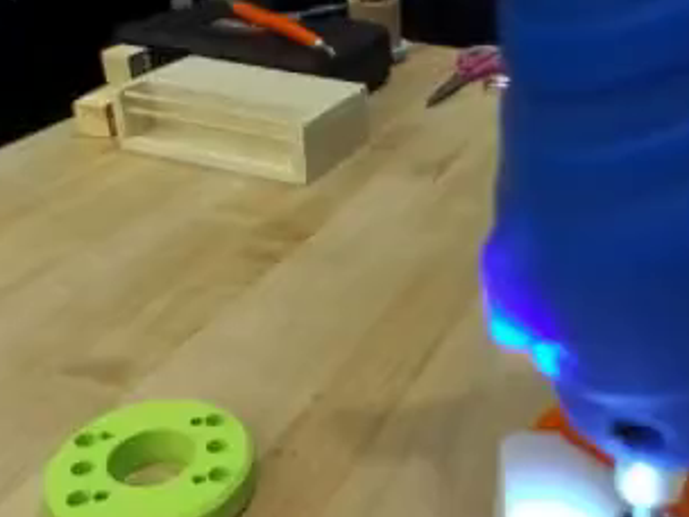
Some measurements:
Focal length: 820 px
the pale wooden box at (234, 116) measured length	21 centimetres
the pale wooden box at (234, 116) distance from viewpoint	68 centimetres
the lime-green round disc at (134, 513) camera depth	34 centimetres
